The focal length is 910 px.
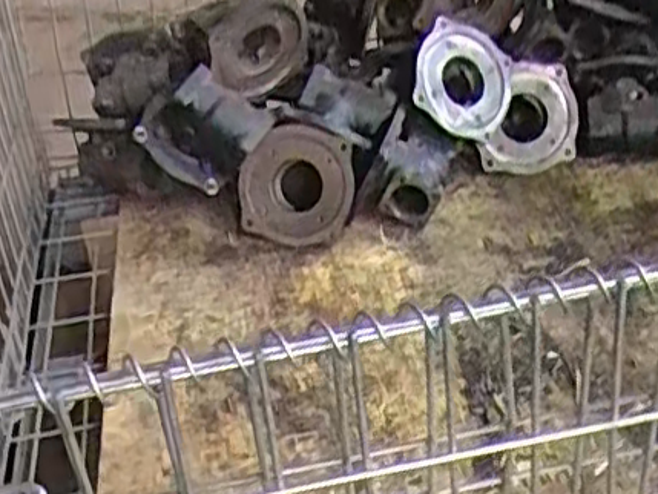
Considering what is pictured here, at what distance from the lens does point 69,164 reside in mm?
1510

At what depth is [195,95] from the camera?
3.629 feet

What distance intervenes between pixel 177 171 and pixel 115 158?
5.24 inches

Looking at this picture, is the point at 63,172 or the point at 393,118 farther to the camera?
the point at 63,172

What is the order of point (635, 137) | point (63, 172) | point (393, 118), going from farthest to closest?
point (63, 172), point (635, 137), point (393, 118)

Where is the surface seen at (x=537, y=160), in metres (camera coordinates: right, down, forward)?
(0.290, -0.120, 1.264)

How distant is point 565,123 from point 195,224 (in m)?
0.535

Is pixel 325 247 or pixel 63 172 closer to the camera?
pixel 325 247

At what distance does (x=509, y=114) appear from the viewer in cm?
124.4

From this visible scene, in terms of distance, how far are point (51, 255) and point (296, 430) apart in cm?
59.6

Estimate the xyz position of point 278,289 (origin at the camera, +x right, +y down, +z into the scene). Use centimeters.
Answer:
(-6.4, 5.3, 115.6)

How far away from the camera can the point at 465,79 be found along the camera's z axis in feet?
3.932

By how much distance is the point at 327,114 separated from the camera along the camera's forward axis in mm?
1175

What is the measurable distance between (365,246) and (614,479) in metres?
0.621

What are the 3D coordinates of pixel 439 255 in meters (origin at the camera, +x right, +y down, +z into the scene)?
(0.148, 0.011, 1.219)

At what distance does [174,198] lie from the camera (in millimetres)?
1289

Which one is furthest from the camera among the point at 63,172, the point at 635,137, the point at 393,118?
the point at 63,172

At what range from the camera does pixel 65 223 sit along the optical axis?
4.713 feet

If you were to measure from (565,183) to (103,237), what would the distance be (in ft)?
2.330

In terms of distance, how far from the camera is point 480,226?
1.220 meters

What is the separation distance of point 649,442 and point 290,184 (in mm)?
659

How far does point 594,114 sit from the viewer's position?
4.105ft
